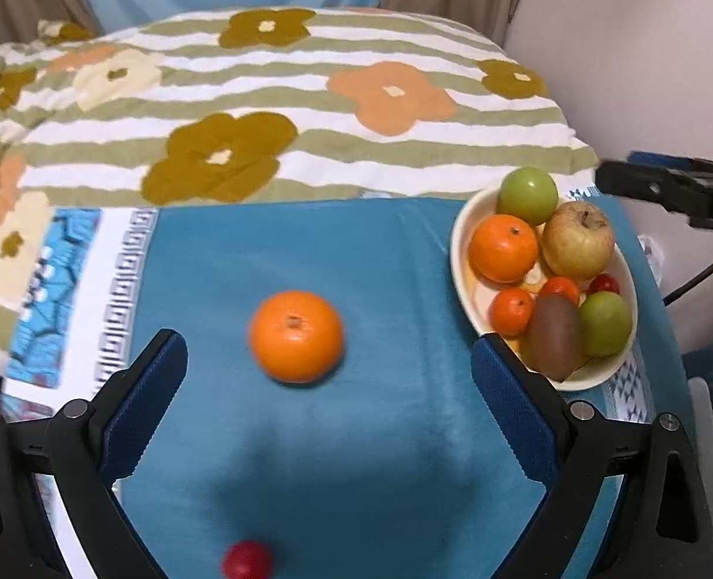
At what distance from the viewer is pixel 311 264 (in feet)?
0.94

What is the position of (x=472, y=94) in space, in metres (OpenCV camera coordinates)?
(0.291, -0.460, 0.744)

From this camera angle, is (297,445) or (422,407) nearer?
(297,445)

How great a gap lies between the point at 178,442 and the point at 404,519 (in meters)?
0.16

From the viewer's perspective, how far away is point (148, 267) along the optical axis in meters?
0.26

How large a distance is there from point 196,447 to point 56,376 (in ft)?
0.43

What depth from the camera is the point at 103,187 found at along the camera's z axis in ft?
1.70

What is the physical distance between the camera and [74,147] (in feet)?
1.80

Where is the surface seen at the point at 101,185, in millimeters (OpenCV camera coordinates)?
(-472, -176, 521)

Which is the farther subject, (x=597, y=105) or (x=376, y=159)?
(x=597, y=105)

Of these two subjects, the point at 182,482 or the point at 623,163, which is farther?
the point at 182,482

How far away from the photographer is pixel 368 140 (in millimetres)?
630

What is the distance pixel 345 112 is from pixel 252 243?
19.01 inches

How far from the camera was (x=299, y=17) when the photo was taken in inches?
31.90

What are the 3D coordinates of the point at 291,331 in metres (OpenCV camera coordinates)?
(-0.038, 0.025, 0.209)

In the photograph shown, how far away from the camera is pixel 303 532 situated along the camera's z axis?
19.5 cm

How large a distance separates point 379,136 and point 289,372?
0.56 metres

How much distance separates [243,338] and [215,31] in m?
0.98

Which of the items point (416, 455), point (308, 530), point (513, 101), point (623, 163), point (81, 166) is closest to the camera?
point (623, 163)

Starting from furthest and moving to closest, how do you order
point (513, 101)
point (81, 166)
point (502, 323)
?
1. point (513, 101)
2. point (81, 166)
3. point (502, 323)

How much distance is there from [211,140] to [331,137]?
0.23 metres

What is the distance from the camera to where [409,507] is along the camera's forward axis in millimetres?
209

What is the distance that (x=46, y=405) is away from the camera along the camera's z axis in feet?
0.63
